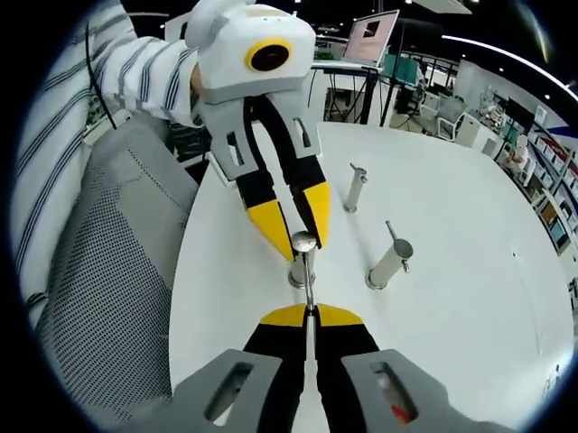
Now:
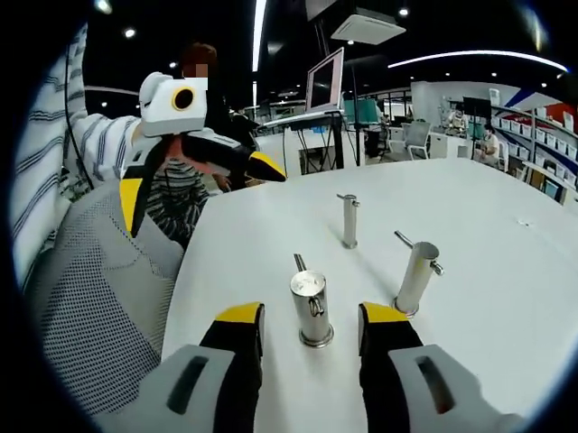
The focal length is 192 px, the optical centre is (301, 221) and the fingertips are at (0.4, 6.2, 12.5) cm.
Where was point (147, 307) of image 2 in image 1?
[161, 241]
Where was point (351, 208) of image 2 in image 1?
[359, 182]
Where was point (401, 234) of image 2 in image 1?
[390, 225]
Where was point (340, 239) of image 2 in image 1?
[343, 201]
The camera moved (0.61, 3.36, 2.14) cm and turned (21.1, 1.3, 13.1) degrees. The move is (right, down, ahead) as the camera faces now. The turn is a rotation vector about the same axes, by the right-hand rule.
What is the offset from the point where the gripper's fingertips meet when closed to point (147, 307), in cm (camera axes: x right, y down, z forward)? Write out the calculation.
Same point in image 1: (161, 241)
Lens distortion: too large to triangulate
Depth ≈ 14.7 cm
Right of the camera ≈ -17.5 cm
Down from the camera ≈ 9.8 cm
Offset = (right, down, depth) − fingertips = (-17.5, 9.8, 14.7) − (0.4, 6.2, 12.5) = (-17.9, 3.6, 2.2) cm
If I closed now, would that point be between the fingertips? no
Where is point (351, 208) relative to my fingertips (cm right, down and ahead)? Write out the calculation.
Same point in image 1: (359, 182)
Lens distortion: too large to triangulate
Depth ≈ 19.8 cm
Right of the camera = (x − centre x) × depth ÷ focal length = (351 − 301) × 19.8 ÷ 192 = 5.2 cm
Down from the camera = (y − centre y) × depth ÷ focal length = (208 − 221) × 19.8 ÷ 192 = -1.3 cm
Offset = (right, down, depth) − fingertips = (5.2, -1.3, 19.8) − (0.4, 6.2, 12.5) = (4.8, -7.5, 7.3) cm
If I closed now, would that point be between the fingertips? no
